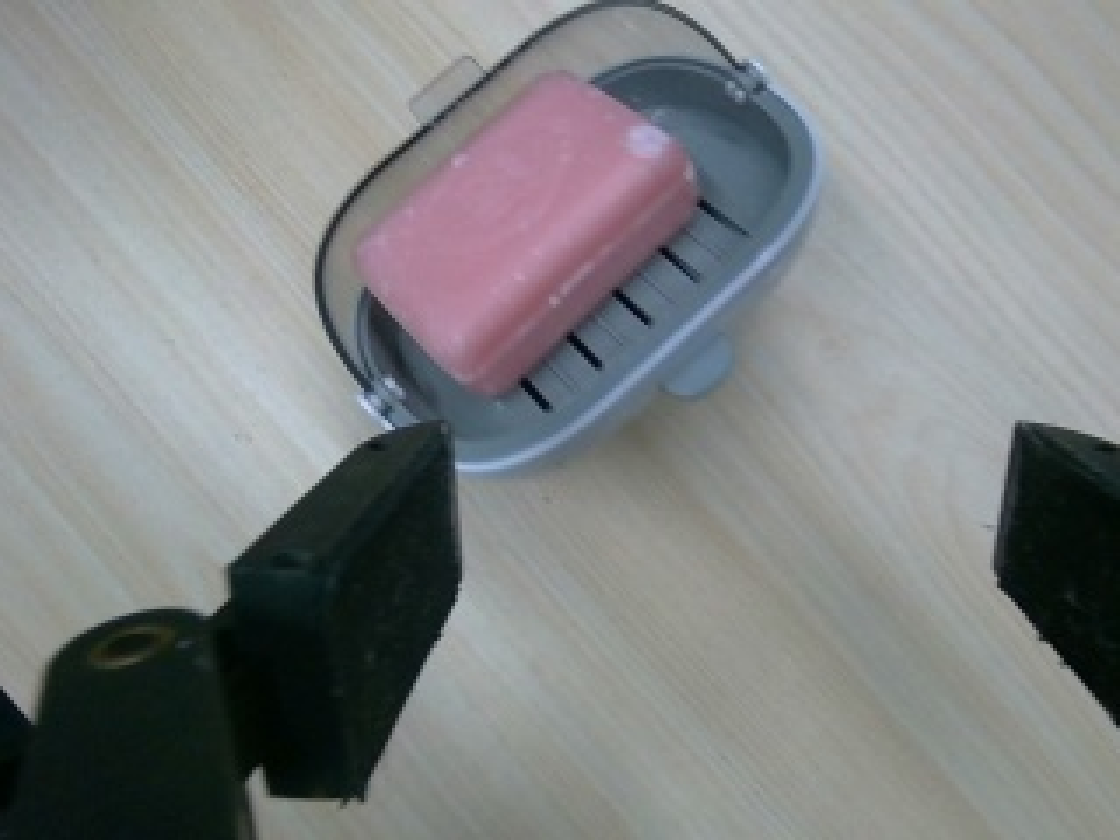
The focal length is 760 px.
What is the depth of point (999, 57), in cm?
25.0
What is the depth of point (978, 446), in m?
0.239
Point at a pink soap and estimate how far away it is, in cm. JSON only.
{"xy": [526, 225], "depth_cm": 17.6}
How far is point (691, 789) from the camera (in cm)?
22.7
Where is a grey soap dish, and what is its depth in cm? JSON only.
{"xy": [719, 278], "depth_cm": 18.3}
